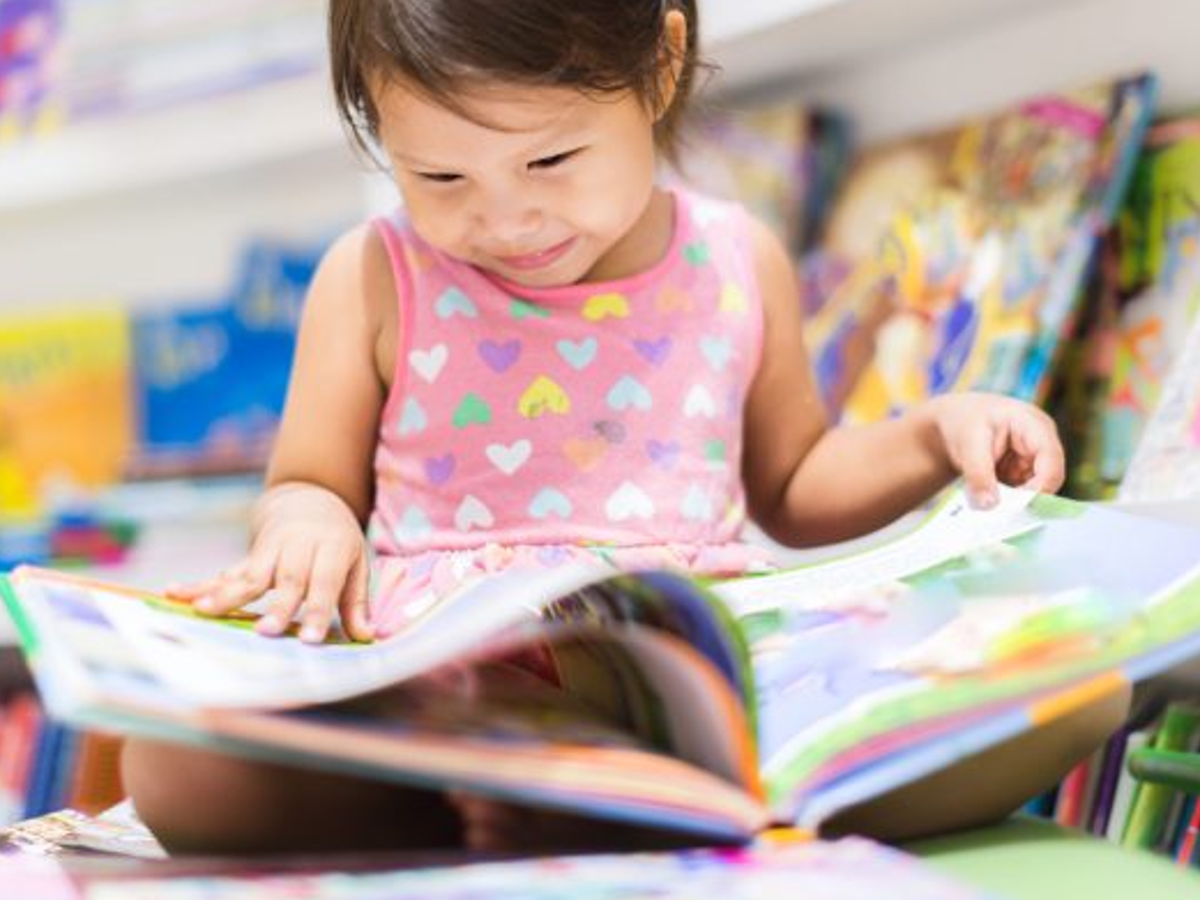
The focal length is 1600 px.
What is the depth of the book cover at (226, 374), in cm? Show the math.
Edges: (257, 241), (255, 471)
True span ≈ 24.7 cm
Apparent span = sqrt((257 - 255)^2 + (471 - 241)^2) = 230 px
Distance = focal length * true span / apparent span = 1600 * 24.7 / 230 = 171.8 cm
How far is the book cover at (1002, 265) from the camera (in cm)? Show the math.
Edges: (1150, 74), (835, 417)
True span ≈ 31.8 cm
Apparent span = sqrt((1150 - 835)^2 + (417 - 74)^2) = 466 px
Distance = focal length * true span / apparent span = 1600 * 31.8 / 466 = 109.2 cm
